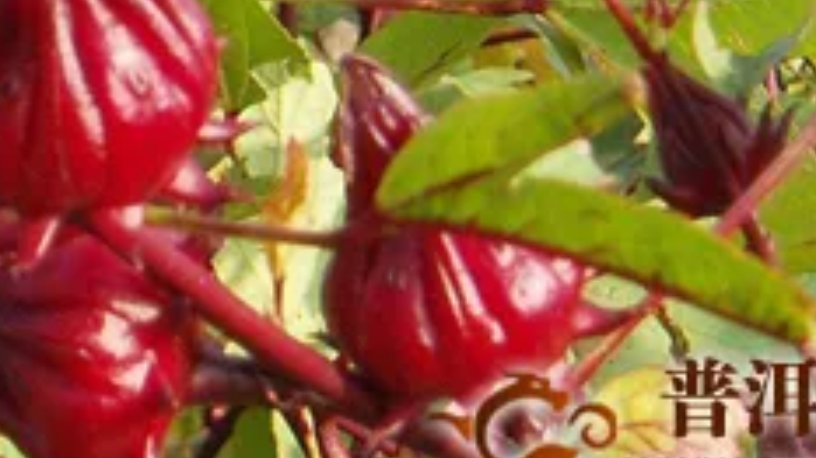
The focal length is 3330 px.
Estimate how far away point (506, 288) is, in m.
0.450
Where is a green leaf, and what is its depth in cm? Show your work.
Position in the image: (621, 242)
Opposite edges: (383, 183), (814, 305)
Size in the image = √((814 − 383)² + (305 − 183)²) = 448 px
True size ≈ 5.3 cm
Depth = focal length × true size / size in the image = 3330 × 5.3 / 448 = 39.4 cm
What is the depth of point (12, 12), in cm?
43.2
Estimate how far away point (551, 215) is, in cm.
40.4
